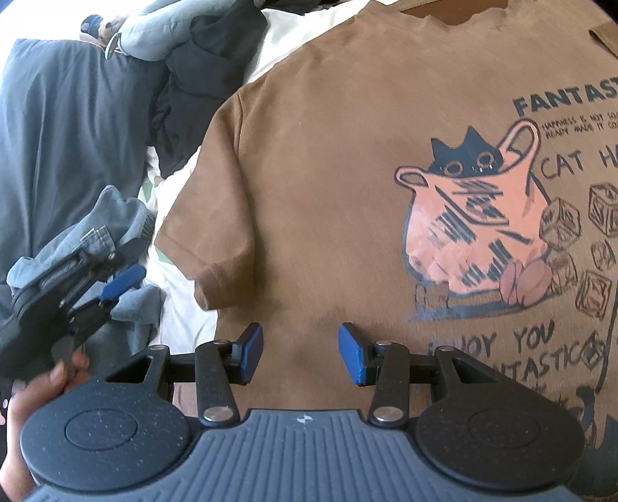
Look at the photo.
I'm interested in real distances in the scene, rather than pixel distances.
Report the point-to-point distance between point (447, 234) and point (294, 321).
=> Around 10.9 centimeters
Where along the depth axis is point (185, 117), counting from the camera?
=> Around 35.2 centimeters
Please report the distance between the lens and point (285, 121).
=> Around 25.8 centimeters
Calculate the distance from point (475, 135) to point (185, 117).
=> Around 36.6 centimeters
